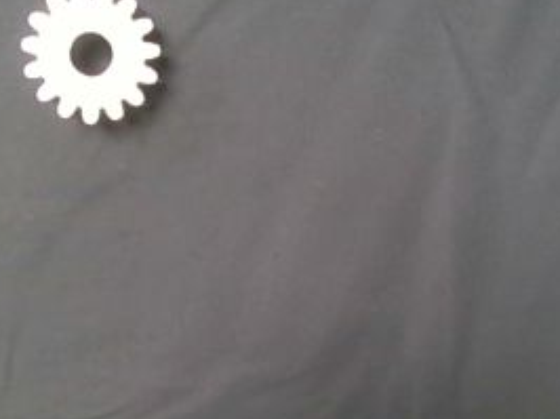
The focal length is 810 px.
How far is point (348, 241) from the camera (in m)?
0.356
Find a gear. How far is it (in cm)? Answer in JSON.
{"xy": [81, 26], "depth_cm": 30.9}
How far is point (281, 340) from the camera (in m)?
0.361
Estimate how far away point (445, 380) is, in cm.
37.2
